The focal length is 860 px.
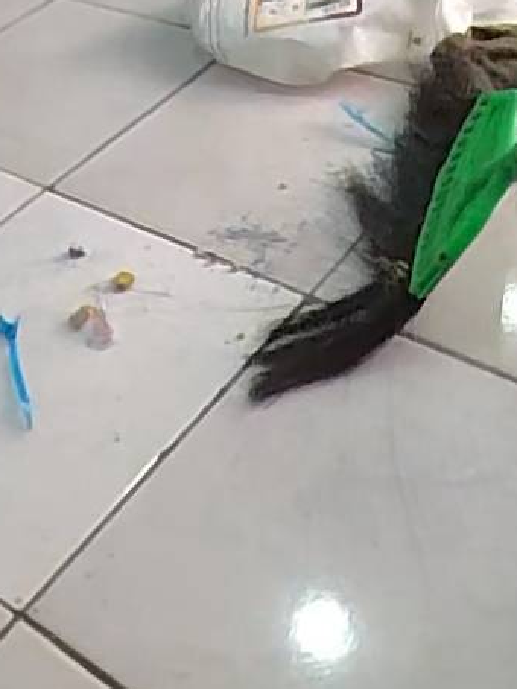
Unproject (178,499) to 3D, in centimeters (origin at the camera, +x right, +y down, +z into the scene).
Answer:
(-5.1, 9.9, 56.7)

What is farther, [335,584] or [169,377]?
[169,377]

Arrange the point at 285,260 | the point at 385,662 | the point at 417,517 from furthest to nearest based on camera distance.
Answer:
the point at 285,260
the point at 417,517
the point at 385,662

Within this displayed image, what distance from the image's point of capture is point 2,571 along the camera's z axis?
556 millimetres

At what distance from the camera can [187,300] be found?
0.697 metres

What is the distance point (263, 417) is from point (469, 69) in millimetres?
453

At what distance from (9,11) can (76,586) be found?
96.6cm

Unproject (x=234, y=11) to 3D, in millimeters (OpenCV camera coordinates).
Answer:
(-26, -358, 911)

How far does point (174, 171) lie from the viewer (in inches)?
31.93

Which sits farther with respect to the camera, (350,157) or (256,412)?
(350,157)

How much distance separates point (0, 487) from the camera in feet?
1.959

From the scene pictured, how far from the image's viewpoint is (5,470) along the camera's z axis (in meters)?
0.605

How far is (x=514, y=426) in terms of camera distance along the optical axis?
575 millimetres

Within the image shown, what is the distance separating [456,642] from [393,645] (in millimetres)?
35

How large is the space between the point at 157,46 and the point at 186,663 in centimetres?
78.1

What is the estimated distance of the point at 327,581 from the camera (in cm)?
51.0

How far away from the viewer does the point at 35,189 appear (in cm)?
84.8

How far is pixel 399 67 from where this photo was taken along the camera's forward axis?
872mm

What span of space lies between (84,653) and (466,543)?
0.230m

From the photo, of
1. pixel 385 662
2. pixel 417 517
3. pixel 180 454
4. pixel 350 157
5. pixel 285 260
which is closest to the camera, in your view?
pixel 385 662

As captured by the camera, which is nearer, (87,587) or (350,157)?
(87,587)

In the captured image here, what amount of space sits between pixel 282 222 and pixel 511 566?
1.192 ft

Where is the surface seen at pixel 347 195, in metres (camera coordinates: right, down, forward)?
(0.079, -0.132, 0.755)
